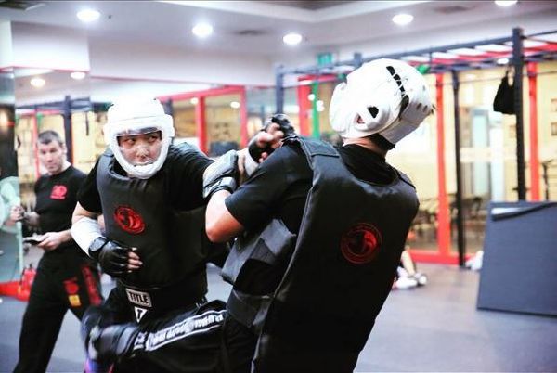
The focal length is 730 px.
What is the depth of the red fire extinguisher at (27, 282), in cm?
708.2
